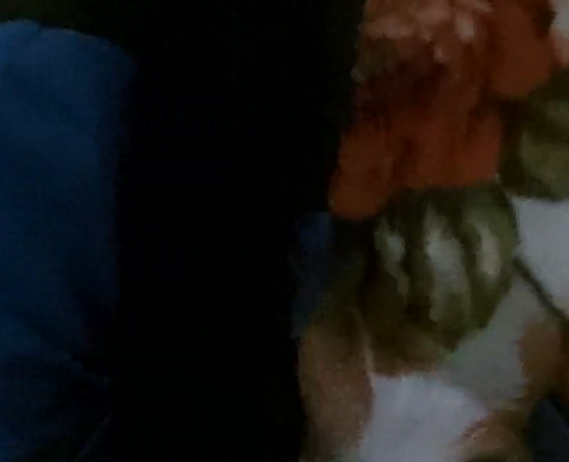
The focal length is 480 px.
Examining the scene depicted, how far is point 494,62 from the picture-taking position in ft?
0.43

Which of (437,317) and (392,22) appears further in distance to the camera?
(392,22)

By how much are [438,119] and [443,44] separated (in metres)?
0.03

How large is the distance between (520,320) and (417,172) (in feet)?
0.17

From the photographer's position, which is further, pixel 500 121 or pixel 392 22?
pixel 392 22

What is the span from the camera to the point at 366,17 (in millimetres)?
161

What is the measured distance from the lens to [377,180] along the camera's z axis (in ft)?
0.48

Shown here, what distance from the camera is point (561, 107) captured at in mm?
117

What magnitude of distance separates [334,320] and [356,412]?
0.03 meters

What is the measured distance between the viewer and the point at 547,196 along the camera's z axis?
116 mm

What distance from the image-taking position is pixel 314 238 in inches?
6.11

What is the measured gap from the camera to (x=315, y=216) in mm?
155

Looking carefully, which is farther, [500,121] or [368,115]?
[368,115]

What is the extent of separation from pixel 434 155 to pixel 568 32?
5.8 cm

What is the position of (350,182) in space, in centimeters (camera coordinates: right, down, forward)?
(2.1, -1.6, 15.3)

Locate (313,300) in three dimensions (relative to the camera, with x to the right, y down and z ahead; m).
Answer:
(0.009, 0.022, 0.151)

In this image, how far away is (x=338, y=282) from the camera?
0.15 meters

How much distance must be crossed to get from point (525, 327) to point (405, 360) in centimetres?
3.5

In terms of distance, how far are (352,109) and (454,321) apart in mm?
77

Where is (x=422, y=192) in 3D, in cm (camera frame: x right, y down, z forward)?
(4.0, -1.2, 13.8)

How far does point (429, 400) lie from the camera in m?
0.12
